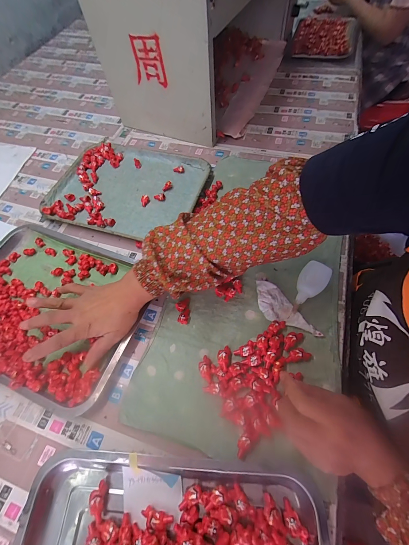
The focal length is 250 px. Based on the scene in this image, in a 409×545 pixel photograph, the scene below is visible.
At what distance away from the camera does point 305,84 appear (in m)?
0.696

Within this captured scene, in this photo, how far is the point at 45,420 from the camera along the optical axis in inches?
14.14

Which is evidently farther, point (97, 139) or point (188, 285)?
point (97, 139)

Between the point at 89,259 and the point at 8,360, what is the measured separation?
206 millimetres

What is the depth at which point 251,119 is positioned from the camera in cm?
65.4

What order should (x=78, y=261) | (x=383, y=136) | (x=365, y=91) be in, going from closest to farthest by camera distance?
(x=383, y=136) → (x=78, y=261) → (x=365, y=91)

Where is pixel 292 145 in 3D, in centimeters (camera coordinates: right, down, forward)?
(21.6, -31.1, 60.1)

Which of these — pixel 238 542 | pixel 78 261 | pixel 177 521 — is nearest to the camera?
pixel 238 542

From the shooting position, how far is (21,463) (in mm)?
335

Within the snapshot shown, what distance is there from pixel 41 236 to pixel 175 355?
1.233 ft

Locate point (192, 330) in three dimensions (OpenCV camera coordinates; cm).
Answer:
(-2.0, 9.7, 41.0)

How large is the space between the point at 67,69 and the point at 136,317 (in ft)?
3.272

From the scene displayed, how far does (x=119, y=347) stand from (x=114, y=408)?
86mm

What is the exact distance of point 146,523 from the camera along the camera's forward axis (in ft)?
0.949

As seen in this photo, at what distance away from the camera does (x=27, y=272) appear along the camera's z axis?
483 mm

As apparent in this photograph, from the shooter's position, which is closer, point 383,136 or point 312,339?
point 383,136

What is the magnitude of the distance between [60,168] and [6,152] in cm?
17.5

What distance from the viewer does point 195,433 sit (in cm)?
33.9

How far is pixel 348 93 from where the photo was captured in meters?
0.655

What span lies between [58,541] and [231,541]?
8.13 inches

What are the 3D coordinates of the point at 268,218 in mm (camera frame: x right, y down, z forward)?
(81, -67, 307)

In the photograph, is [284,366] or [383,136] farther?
[284,366]

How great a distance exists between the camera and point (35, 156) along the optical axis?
65.5 cm
